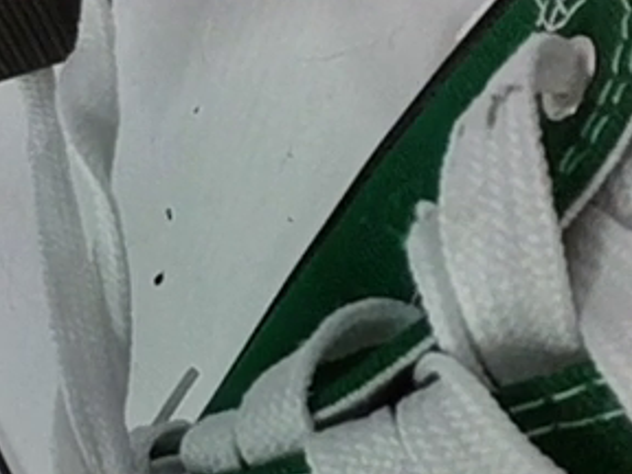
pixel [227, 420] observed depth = 3.3 in.
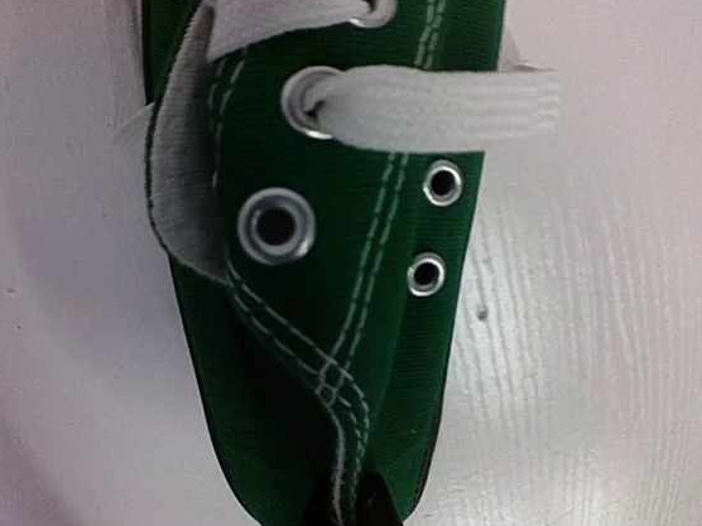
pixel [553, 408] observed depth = 5.3 in.
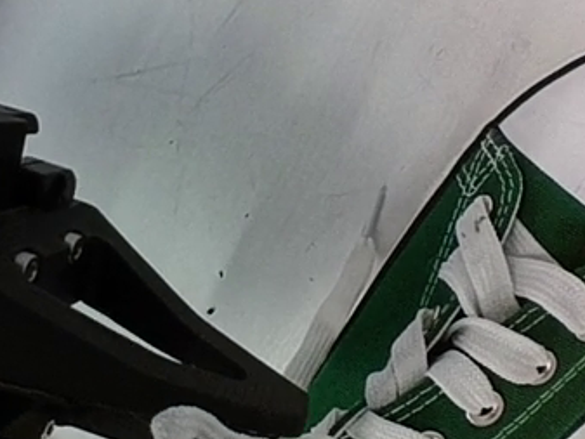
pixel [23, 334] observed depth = 3.8 in.
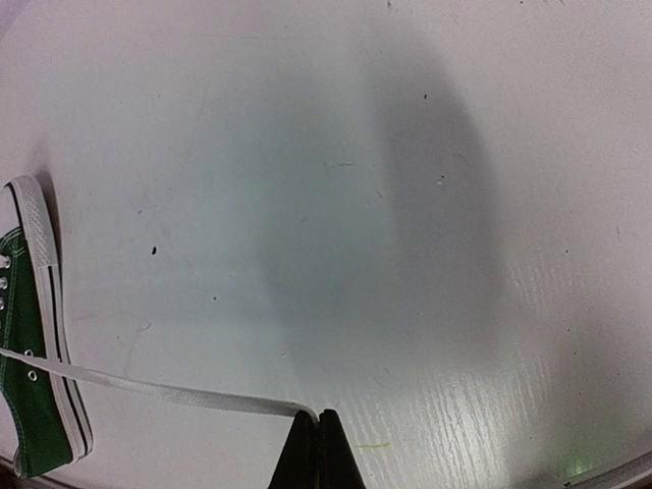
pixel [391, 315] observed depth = 5.9 in.
